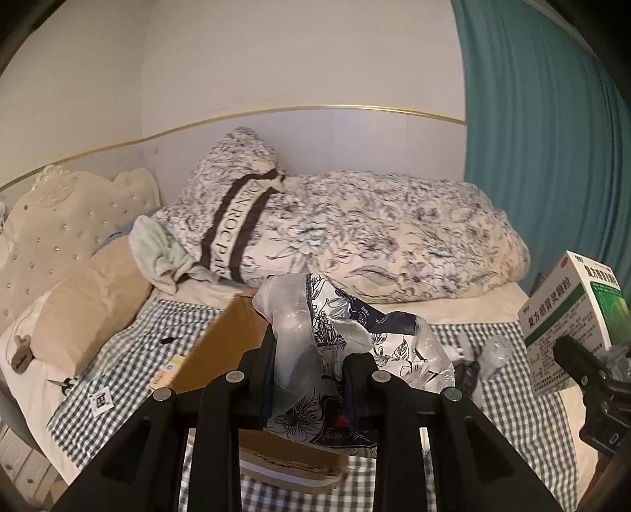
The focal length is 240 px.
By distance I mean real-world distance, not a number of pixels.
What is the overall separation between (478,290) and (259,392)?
0.737 meters

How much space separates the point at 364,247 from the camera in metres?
0.603

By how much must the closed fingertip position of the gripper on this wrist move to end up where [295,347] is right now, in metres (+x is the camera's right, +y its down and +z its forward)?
(-0.004, -0.007, -0.045)

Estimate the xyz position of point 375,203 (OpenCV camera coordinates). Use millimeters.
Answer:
(225, -219, 748)

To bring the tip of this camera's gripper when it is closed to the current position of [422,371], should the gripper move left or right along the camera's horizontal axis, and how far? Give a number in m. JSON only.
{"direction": "right", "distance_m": 0.058}

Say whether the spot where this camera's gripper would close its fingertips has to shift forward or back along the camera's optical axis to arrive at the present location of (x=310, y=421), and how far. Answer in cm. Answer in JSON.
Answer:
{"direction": "back", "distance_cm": 4.3}

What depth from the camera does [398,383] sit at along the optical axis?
7.1cm

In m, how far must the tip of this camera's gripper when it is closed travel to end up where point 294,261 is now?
0.468

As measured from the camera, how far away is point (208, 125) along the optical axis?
1.199m

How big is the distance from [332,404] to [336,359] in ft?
0.066

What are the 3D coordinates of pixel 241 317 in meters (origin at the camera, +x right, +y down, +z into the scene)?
(-0.120, 0.088, 0.439)

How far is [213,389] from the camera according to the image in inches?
2.66

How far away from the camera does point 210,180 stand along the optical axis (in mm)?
793

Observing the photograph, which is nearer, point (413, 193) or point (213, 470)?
point (213, 470)

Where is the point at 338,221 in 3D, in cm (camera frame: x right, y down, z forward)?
(8.9, -13.2, 64.4)

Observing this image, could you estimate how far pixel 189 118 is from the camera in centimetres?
119.6

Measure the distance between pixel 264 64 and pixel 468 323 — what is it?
1502 mm

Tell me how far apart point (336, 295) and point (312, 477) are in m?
0.195

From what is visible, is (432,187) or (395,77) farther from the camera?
(395,77)

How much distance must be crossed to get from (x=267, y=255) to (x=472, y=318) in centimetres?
56.8

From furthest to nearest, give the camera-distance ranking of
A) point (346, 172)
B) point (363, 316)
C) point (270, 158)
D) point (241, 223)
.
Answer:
point (270, 158)
point (346, 172)
point (241, 223)
point (363, 316)

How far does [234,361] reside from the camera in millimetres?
411

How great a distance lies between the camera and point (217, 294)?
2.289 feet

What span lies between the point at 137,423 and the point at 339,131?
1.317m

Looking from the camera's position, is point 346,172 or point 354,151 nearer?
point 346,172

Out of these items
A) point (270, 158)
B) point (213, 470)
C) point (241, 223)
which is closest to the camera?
point (213, 470)

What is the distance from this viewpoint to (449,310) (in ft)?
1.875
